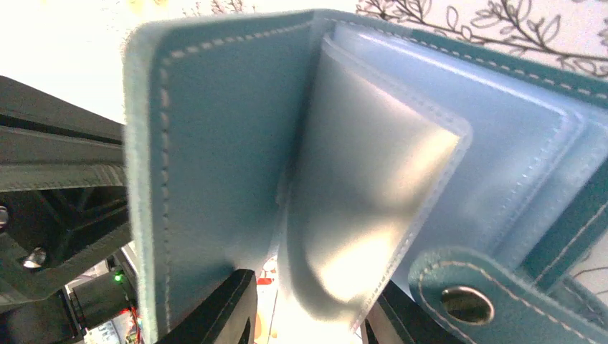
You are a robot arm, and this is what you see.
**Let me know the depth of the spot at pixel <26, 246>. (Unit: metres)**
0.102 metres.

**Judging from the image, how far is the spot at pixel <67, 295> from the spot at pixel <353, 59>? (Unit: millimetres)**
About 479 millimetres, straight-line.

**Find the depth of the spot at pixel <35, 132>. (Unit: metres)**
About 0.093 metres from the camera.

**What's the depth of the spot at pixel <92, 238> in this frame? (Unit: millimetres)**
Somewhere near 113 millimetres.

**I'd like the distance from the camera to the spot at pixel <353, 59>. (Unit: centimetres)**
Looks like 8.0 centimetres.

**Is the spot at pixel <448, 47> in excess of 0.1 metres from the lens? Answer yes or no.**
no

